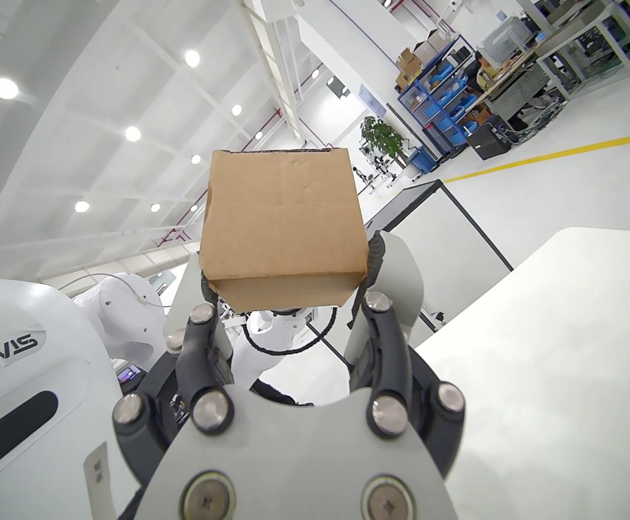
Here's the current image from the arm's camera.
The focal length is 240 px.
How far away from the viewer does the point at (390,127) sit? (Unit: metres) Its depth is about 5.02 m.
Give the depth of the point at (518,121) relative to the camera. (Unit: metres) The depth is 3.00 m.
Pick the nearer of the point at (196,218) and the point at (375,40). It looks like the point at (375,40) is nearer.
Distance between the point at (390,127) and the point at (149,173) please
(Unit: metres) Roughly 5.04 m in a straight line.
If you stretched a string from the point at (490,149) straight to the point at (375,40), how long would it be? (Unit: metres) Straight line: 3.04 m.
